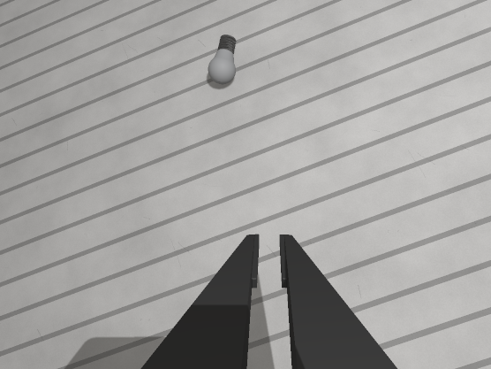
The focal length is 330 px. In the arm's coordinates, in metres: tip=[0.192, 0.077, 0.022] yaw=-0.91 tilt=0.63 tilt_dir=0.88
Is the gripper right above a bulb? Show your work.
Bulb: at (223, 61)
Going straight down, the gripper lands at: (288, 244)
Error right in the image ≈ -0.047 m
Error up in the image ≈ 0.140 m
Image right, in the arm's axes = (cos(yaw), sin(yaw)) = (cos(-0.91), sin(-0.91)) = (0.614, -0.790)
Image up, in the arm's axes = (-sin(yaw), cos(yaw)) = (0.790, 0.614)
Move = error right * image right + error up * image up = -0.047 * (0.614, -0.790) + 0.140 * (0.790, 0.614) = (0.082, 0.123) m
New position = tip + move = (0.192, 0.077) + (0.082, 0.123) = (0.274, 0.200) m
Length of the move = sqrt(0.082^2 + 0.123^2) = 0.148 m
Lined up (within 0.02 m)? 0.148 >= 0.02, so no
